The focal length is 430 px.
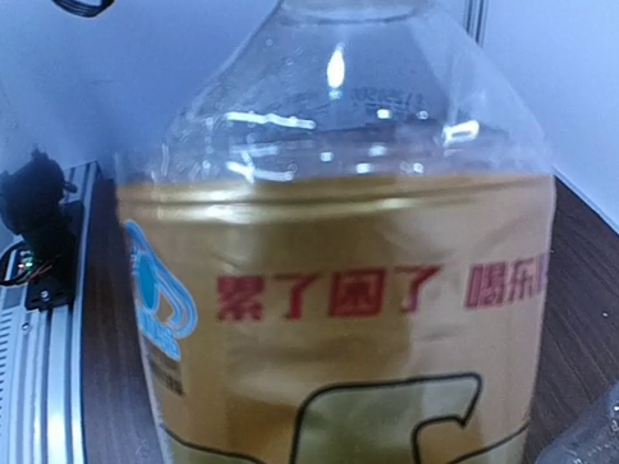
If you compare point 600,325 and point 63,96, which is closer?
point 600,325

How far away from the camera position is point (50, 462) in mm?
321

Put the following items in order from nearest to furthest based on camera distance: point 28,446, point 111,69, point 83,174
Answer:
point 28,446 → point 111,69 → point 83,174

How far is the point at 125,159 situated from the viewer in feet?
2.309

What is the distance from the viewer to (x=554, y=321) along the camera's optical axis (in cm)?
41.7

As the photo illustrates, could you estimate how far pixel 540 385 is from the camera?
0.364 metres

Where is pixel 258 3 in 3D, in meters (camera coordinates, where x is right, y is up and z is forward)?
(-0.081, 0.350, 0.601)

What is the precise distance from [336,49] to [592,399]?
43.8 centimetres

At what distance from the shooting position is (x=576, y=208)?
55.3cm

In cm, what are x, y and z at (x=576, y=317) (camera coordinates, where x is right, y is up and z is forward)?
(29.8, -9.6, 41.6)

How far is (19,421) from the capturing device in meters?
0.349

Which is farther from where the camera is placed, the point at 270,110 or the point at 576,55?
the point at 576,55

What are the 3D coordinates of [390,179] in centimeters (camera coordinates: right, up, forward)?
(0.9, 0.6, 4.9)

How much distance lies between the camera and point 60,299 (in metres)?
0.460

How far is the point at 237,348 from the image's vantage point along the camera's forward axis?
0.169ft

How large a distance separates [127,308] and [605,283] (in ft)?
1.884

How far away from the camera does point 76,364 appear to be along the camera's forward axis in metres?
0.403

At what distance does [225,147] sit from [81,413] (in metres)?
0.420

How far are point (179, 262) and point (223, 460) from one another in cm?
2.8

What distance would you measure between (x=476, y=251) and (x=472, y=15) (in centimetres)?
83.2

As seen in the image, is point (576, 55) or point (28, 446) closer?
point (28, 446)

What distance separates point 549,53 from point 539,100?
85 mm

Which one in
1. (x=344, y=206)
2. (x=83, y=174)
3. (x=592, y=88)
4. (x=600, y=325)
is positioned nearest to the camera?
(x=344, y=206)
